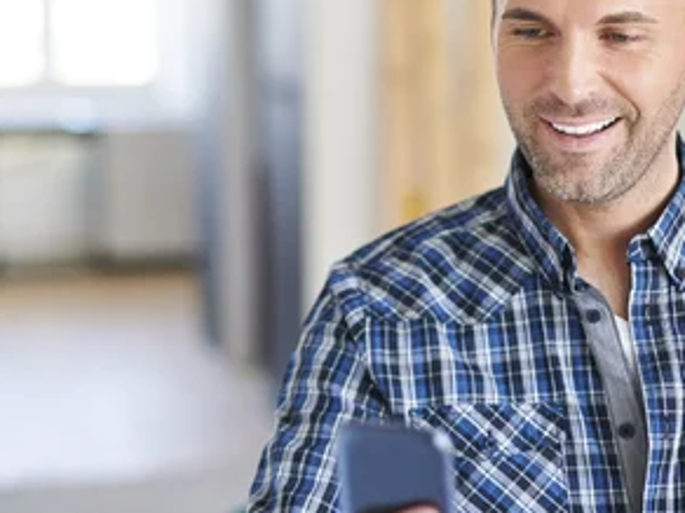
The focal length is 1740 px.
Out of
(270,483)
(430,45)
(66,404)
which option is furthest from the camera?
(66,404)

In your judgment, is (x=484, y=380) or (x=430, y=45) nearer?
(x=484, y=380)

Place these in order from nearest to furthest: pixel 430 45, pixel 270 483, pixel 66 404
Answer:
pixel 270 483, pixel 430 45, pixel 66 404

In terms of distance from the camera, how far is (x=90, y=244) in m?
9.23

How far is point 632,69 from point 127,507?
154 inches

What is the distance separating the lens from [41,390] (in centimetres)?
659

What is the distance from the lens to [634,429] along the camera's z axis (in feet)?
4.98

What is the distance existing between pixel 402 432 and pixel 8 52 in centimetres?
870

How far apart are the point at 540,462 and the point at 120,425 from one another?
4668 mm

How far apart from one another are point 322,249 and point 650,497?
3819mm

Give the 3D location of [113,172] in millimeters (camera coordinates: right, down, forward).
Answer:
(-1192, -440, 9044)

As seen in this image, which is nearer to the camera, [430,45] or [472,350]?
[472,350]

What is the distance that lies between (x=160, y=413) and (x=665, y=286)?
188 inches

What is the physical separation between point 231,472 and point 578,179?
4039 millimetres

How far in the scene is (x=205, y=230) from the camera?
288 inches

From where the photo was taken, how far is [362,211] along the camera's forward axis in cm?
530

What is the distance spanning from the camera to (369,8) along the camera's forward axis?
5.15 metres

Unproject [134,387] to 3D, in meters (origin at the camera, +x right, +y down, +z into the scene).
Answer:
(-0.79, 0.50, 6.61)

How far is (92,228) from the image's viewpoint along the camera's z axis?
9.20 metres

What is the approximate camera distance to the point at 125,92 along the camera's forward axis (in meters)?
9.59

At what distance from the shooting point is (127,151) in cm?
903

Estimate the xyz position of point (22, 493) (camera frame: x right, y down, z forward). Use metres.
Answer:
(-0.97, 0.72, 5.26)

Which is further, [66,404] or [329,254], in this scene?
[66,404]
